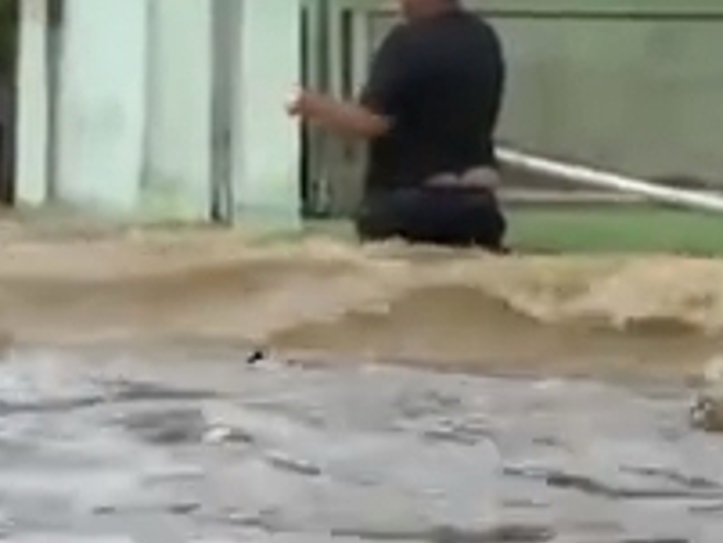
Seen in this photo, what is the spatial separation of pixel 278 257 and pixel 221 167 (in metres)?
5.20

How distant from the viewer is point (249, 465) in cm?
652

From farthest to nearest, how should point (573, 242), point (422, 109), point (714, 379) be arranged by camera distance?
point (573, 242), point (422, 109), point (714, 379)

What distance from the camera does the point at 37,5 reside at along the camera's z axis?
2399 centimetres

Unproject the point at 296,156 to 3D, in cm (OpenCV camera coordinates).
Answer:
(-26, -46, 1579)

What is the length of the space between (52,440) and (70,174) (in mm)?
15755

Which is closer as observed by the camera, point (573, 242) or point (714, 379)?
point (714, 379)

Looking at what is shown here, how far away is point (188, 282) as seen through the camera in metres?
11.6

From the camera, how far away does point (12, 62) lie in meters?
27.7

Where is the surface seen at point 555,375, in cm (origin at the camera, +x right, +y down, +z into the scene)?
(45, 24, 932)

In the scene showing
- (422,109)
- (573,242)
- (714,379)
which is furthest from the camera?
(573,242)

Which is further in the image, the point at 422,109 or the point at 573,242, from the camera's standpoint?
the point at 573,242

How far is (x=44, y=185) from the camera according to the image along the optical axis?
77.4 feet

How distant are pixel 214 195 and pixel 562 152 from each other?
223cm

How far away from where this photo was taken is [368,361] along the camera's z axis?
9.56 m

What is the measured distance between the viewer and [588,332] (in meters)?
10.1

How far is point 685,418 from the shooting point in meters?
7.93

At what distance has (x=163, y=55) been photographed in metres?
19.3

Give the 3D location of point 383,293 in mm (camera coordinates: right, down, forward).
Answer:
(56, 56, 10370)

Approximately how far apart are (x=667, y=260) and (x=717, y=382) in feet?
9.72

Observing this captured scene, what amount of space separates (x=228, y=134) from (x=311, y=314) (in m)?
6.59

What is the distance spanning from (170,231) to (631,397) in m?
7.21
